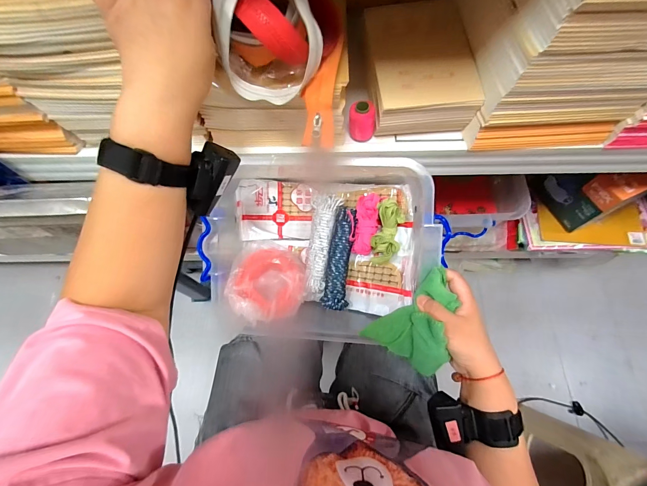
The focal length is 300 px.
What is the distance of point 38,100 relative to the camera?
36.8 centimetres

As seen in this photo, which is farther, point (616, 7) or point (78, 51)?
point (78, 51)

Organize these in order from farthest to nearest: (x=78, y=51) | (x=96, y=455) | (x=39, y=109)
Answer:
(x=39, y=109)
(x=78, y=51)
(x=96, y=455)

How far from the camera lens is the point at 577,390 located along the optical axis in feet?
2.838

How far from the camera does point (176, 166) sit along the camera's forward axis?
0.255 meters

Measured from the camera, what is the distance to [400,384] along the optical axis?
471 mm

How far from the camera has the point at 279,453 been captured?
0.756 feet

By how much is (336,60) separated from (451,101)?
17.1cm

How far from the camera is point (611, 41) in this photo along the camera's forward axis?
28.6 centimetres

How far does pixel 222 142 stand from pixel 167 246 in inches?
8.28

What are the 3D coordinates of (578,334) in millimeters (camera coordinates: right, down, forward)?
(779, 278, 911)

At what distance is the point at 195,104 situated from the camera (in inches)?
9.97

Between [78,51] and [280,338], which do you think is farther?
[280,338]

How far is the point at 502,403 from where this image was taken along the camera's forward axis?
337mm

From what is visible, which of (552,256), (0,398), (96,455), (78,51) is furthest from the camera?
(552,256)

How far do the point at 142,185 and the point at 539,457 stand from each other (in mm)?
1064

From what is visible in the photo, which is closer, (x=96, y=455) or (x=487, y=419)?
(x=96, y=455)

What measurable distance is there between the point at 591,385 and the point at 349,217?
3.155 feet

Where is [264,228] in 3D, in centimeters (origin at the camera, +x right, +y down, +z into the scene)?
(-9.9, -2.5, 49.6)

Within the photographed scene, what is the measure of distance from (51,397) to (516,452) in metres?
0.434

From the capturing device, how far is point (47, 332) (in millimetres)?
224

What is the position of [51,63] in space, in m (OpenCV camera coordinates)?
(-0.293, -0.193, 0.321)

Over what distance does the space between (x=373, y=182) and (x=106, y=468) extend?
434 millimetres
